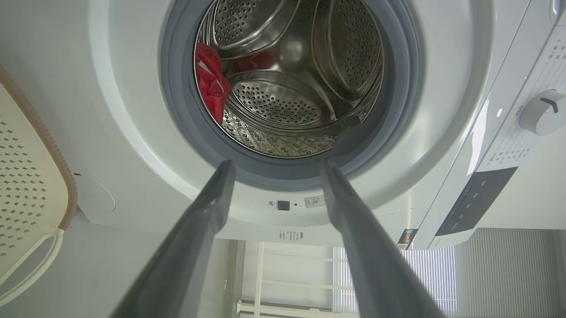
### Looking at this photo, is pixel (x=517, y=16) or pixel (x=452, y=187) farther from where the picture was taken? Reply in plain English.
My answer is pixel (x=452, y=187).

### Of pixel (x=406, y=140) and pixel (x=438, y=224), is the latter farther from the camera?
yes

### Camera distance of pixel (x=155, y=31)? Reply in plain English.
10.7 in, roughly.

